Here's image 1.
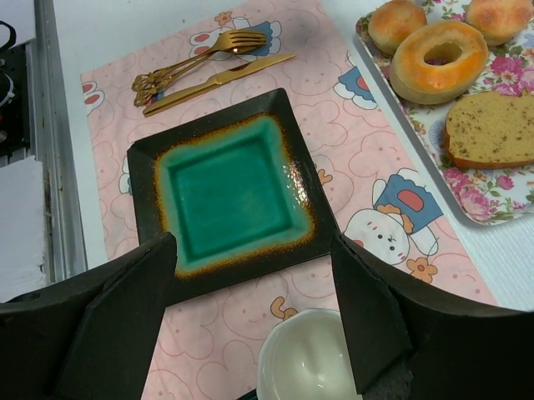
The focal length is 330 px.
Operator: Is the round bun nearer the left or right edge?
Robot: right
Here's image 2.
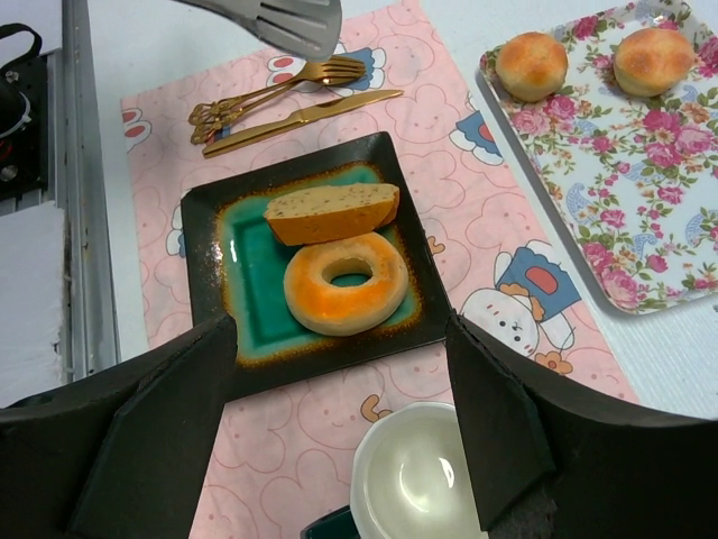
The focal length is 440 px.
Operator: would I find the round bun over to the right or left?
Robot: right
